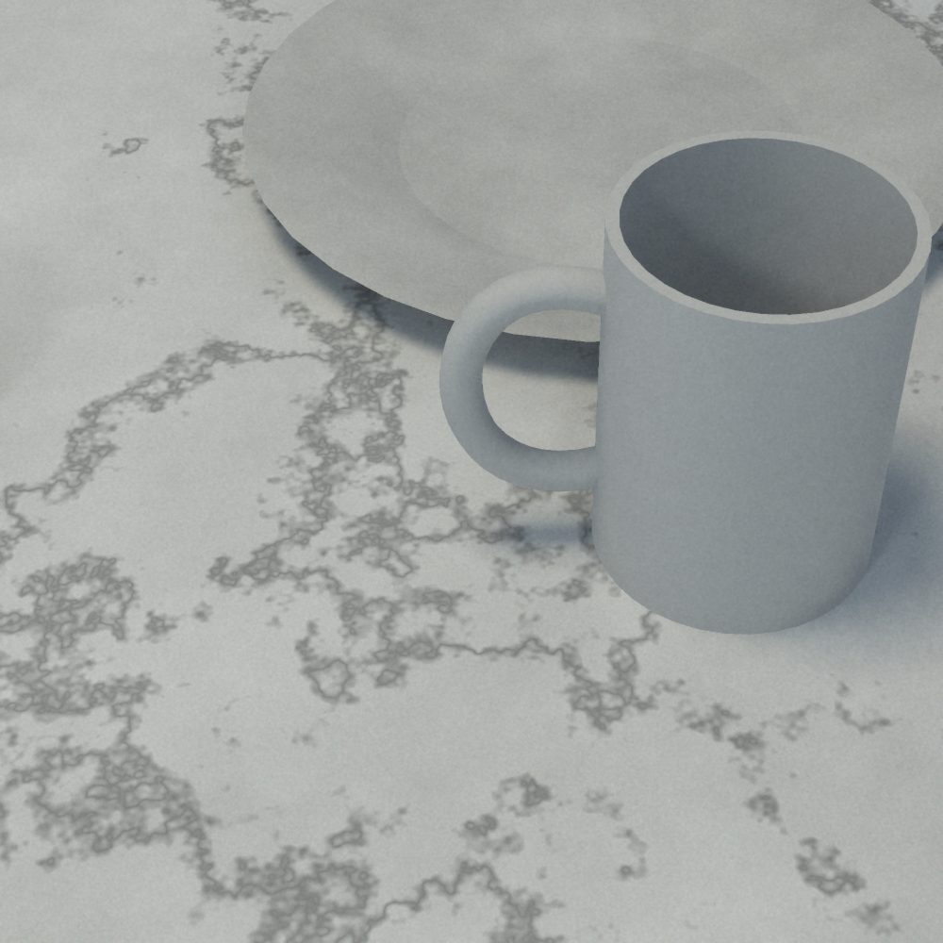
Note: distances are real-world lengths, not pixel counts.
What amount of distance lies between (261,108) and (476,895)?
284mm

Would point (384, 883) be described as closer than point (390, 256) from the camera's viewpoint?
Yes

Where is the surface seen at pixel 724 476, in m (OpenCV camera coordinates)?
(0.055, 0.001, 0.398)

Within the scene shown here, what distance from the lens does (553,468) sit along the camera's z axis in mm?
436

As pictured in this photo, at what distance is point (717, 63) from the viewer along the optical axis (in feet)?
1.989

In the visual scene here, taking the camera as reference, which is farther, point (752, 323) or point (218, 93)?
point (218, 93)

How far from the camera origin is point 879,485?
42.2cm

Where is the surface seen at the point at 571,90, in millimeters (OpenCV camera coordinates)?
(33, -124, 596)

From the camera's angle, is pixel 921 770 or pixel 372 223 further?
pixel 372 223

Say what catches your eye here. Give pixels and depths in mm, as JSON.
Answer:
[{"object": "mug", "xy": [719, 397], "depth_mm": 383}]

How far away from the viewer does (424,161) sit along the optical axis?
56.8 cm

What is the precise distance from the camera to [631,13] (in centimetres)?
62.3

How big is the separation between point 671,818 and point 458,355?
112mm

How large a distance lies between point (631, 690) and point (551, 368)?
0.115m

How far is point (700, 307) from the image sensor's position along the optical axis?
371 millimetres

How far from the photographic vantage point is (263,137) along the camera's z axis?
55.9cm

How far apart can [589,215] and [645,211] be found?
0.133 m

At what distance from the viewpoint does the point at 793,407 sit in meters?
0.383
